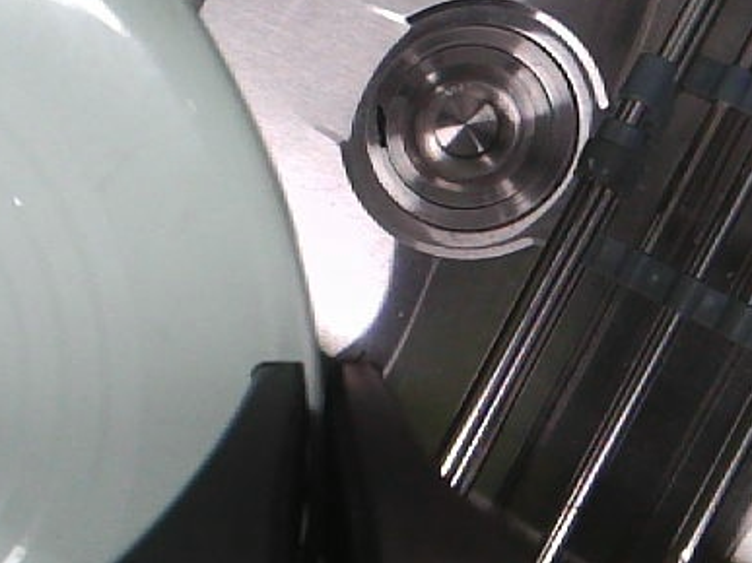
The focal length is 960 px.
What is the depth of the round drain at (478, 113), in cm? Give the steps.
Actual size ≈ 13.5 cm
Endpoints: (412, 246), (531, 8)
Size in the image = sqrt((531 - 412)^2 + (246 - 8)^2) = 266 px
Distance from the camera = focal length * actual size / size in the image = 960 * 13.5 / 266 = 48.7 cm
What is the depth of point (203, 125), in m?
0.14
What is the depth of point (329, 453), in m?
0.10
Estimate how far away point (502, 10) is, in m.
0.49
